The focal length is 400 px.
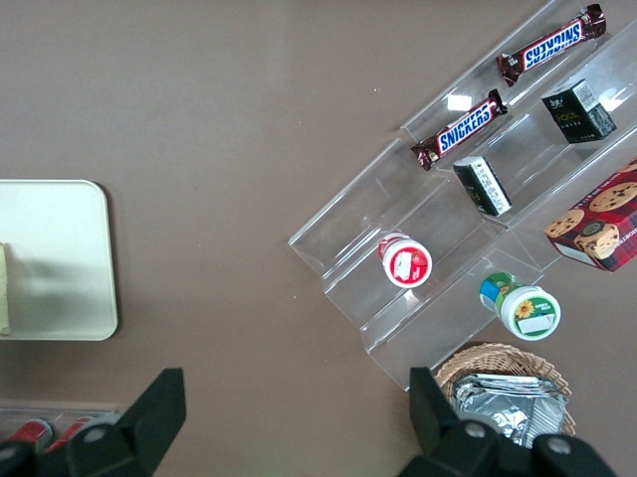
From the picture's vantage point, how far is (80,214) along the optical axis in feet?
1.98

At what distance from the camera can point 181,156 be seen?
1.920 feet

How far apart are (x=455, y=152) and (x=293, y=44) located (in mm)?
273

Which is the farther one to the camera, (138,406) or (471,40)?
(471,40)

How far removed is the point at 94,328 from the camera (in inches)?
24.93

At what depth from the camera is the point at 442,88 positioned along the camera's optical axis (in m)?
0.57

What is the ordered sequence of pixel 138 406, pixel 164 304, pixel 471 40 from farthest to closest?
pixel 164 304
pixel 471 40
pixel 138 406

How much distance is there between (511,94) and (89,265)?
0.67m

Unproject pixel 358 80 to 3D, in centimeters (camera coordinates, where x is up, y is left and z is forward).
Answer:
(22.1, -4.9, 56.5)

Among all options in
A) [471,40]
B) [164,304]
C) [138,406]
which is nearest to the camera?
[138,406]

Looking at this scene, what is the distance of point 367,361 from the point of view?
2.091ft

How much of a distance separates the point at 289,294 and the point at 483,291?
29.3 centimetres

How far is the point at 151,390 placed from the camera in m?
0.12

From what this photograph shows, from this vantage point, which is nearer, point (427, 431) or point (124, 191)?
point (427, 431)

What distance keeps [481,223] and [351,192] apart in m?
0.20

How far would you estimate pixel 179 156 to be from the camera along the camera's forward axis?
58.5cm

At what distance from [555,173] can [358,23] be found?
0.35m

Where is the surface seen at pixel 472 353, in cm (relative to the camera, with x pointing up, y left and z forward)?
(-17.8, -22.3, 59.9)

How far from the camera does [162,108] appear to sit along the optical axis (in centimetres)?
57.5

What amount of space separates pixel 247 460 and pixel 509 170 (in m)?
0.63

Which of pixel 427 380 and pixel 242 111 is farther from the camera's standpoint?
pixel 242 111

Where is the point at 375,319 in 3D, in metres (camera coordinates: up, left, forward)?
(-0.118, -0.072, 0.555)

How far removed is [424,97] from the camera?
1.864 feet
